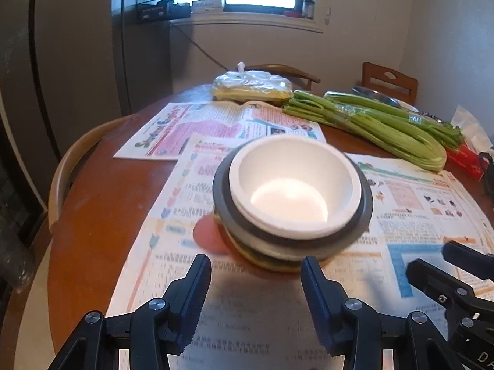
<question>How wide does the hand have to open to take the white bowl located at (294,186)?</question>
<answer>About 107 mm</answer>
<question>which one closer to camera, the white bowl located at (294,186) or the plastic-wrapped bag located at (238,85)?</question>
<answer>The white bowl</answer>
